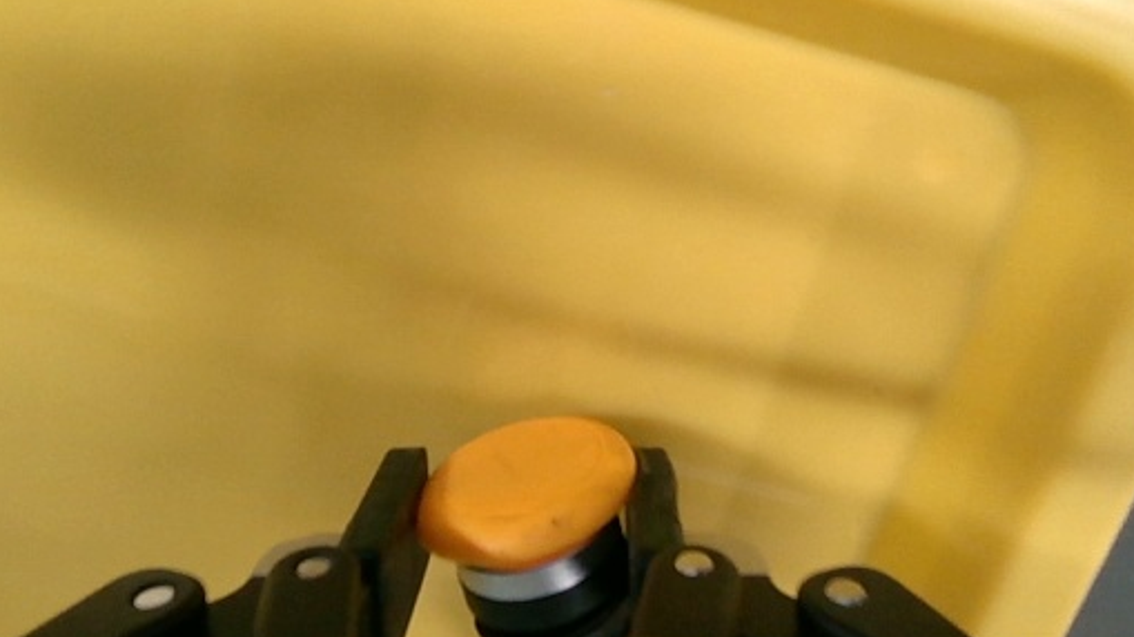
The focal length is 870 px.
The z-distance from the camera to the orange-yellow-capped push-button switch is 14.5 cm.
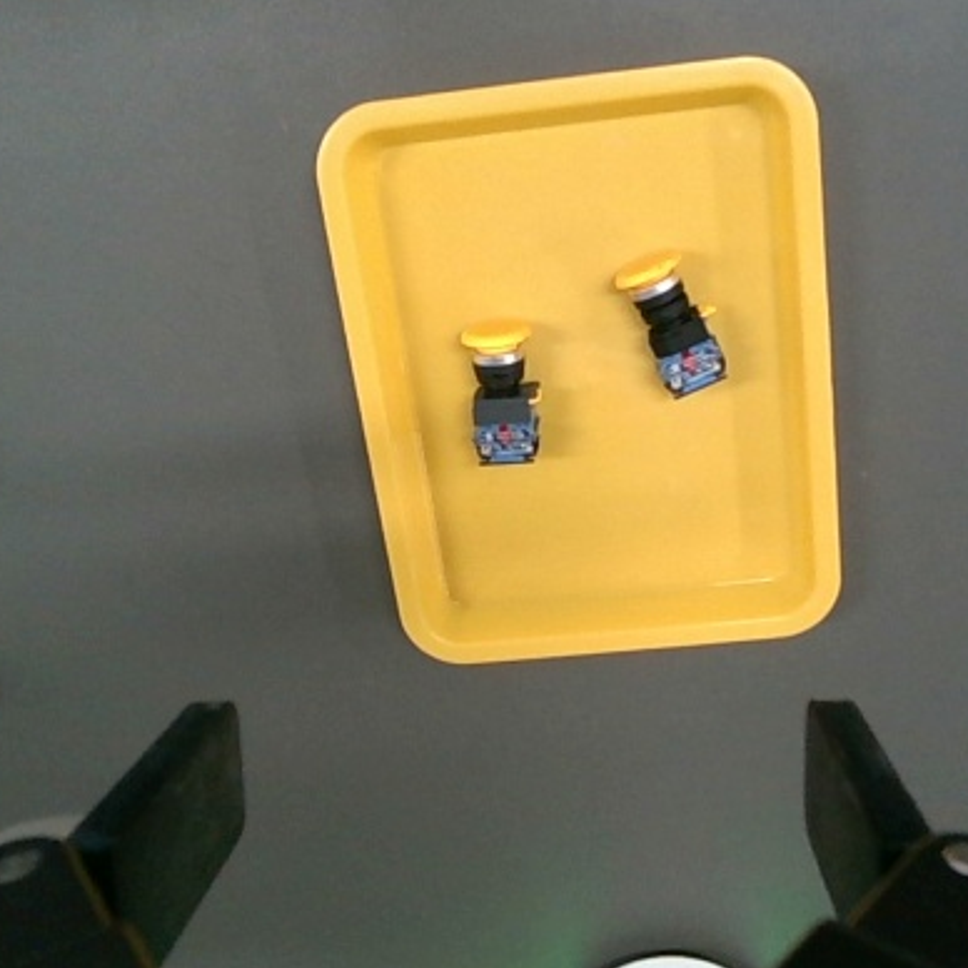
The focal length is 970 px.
The z-distance from the camera to the yellow tray is 59.2 cm.
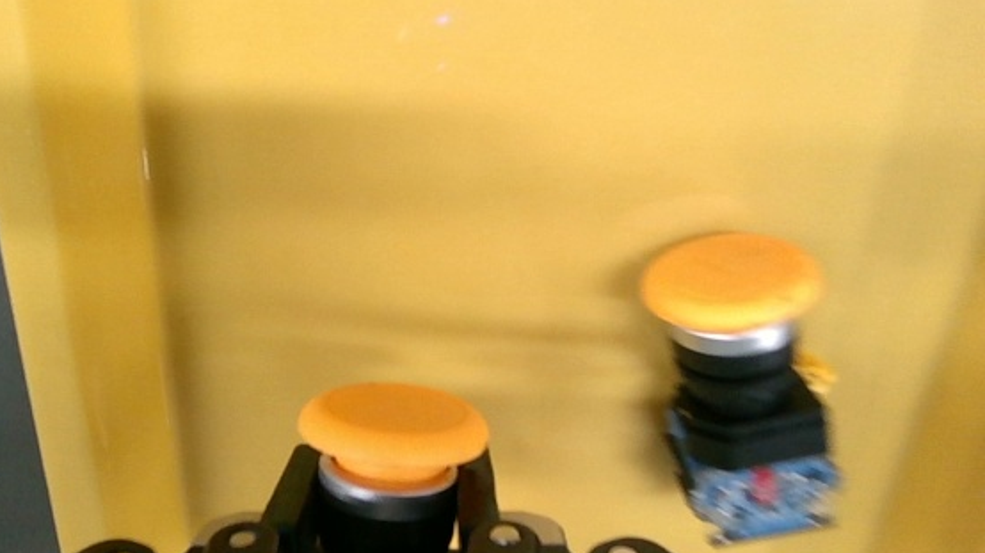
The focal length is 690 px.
The z-distance from the camera to the yellow button at (x=722, y=283) is 16.2 cm.
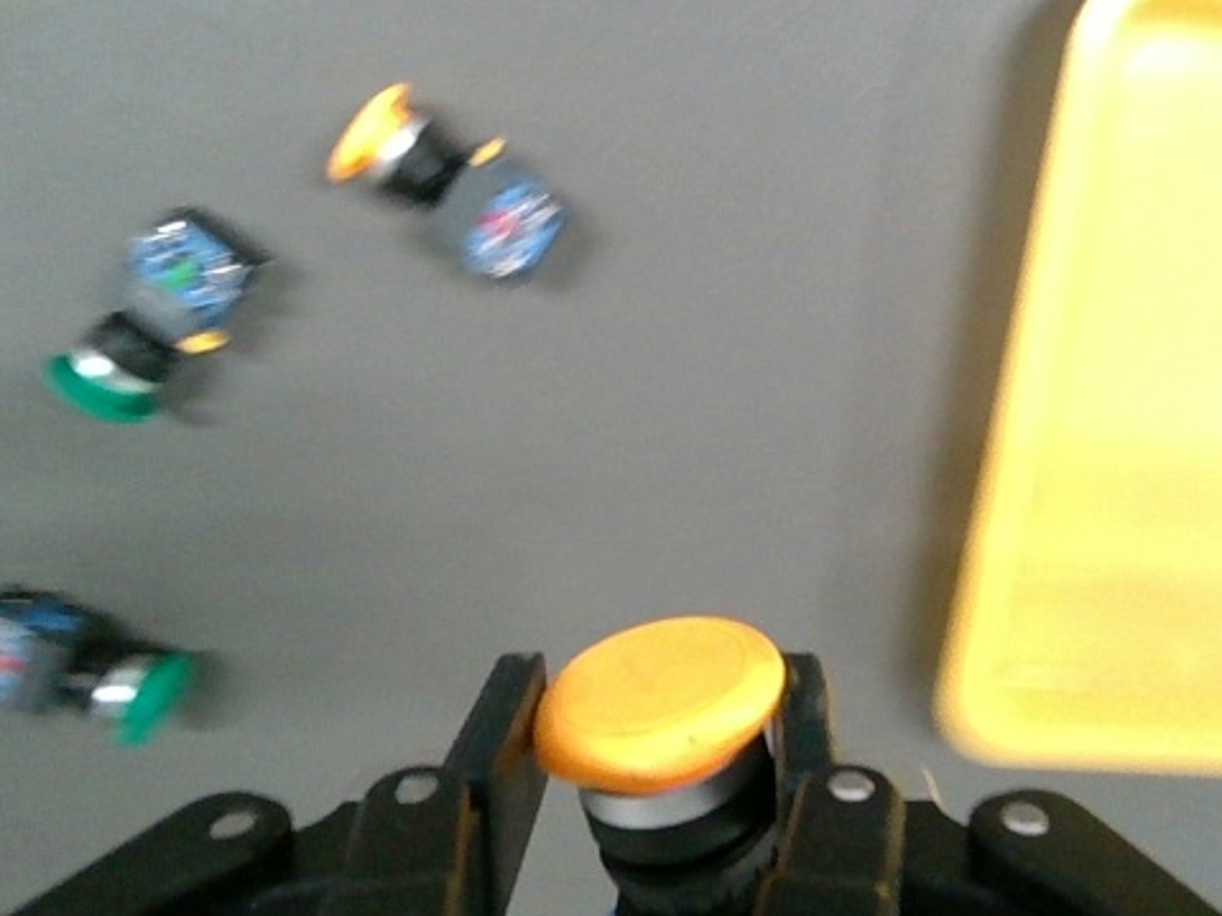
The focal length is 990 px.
The z-distance from the camera to the yellow button at (x=669, y=697) is 14.5 cm.
